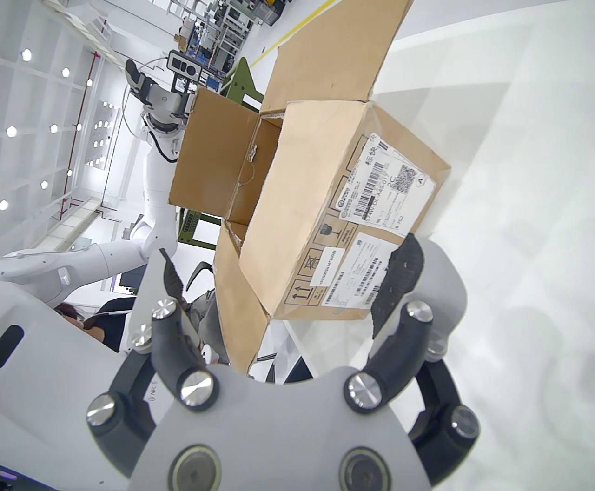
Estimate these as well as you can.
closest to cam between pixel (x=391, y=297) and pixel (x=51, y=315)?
pixel (x=391, y=297)
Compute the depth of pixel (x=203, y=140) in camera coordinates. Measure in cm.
about 40.9 cm
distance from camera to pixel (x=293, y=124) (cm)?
about 26.7 cm
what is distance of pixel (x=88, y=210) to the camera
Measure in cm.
about 524.5 cm
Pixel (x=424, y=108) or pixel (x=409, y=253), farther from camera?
pixel (x=424, y=108)
